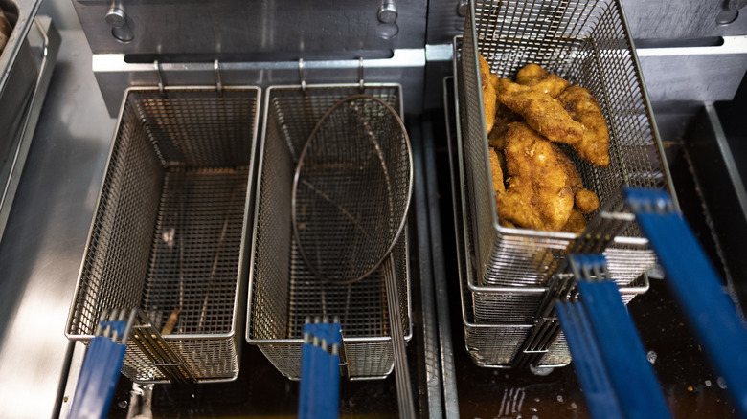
Along the viewing direction, how far away is the breaded chicken piece at (533, 182)? Give it in cm.
Around 84.1 cm.
Find the distance between the breaded chicken piece at (533, 182) and the point at (121, 281). Give it in cm.
Best guess: 47.8 cm.
depth from camera for the point at (365, 29)
Give it in cm.
About 95.2 cm.
How far away does the point at (197, 46) sit from the point where this was shot? Give it in cm.
Roughly 97.2 cm from the viewpoint.
